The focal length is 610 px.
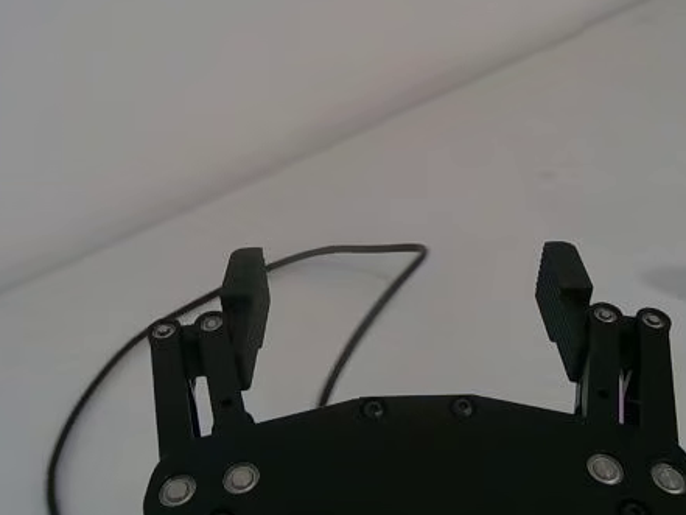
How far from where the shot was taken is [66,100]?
1.436 feet

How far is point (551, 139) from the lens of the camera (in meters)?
0.492

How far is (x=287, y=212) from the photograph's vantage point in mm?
502

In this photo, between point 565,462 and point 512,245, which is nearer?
point 565,462

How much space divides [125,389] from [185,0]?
0.912 feet

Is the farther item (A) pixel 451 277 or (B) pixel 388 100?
(B) pixel 388 100

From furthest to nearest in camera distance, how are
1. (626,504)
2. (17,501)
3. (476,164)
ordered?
(476,164) → (17,501) → (626,504)

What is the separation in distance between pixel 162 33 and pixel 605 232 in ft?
1.130

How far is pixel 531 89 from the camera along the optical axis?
553mm

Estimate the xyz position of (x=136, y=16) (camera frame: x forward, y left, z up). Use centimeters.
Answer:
(43.7, 14.7, 17.2)

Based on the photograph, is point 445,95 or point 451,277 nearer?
point 451,277

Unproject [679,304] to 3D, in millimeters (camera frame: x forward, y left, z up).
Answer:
(335, -190, -27)

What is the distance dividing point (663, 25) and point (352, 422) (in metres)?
0.614

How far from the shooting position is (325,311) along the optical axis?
414 mm

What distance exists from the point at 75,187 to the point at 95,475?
0.692ft

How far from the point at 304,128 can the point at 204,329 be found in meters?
0.393

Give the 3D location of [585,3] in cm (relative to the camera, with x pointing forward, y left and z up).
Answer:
(62.0, -25.8, 26.9)

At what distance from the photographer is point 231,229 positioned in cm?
50.5

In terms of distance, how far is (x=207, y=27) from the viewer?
1.512ft

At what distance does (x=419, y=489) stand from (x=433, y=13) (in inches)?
20.22

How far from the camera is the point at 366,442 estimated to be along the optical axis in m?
0.117

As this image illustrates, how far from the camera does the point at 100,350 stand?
442 millimetres

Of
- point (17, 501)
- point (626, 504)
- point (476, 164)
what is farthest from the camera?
point (476, 164)
